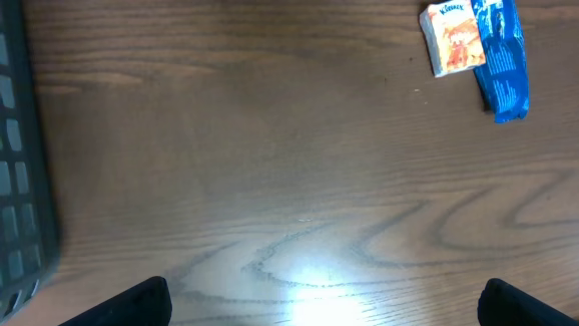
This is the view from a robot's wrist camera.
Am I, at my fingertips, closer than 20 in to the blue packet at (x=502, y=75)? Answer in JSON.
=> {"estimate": true}
